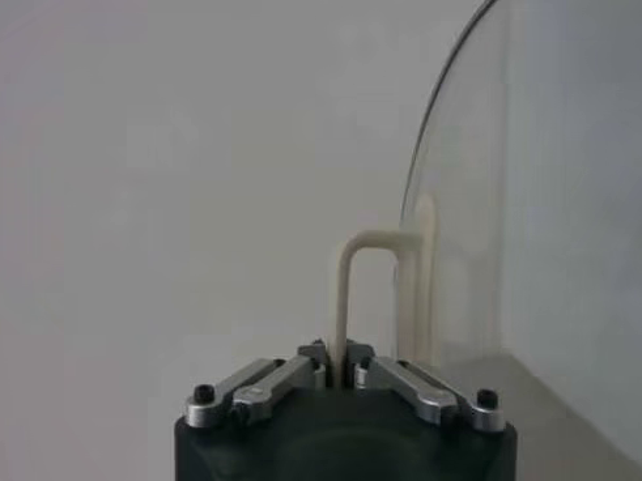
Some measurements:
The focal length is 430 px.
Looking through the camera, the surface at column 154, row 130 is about 54.8 centimeters away.
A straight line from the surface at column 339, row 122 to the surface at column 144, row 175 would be 26.2 centimeters long.
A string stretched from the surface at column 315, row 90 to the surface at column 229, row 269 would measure 25.8 centimeters.
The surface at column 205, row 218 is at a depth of 56.6 centimeters.
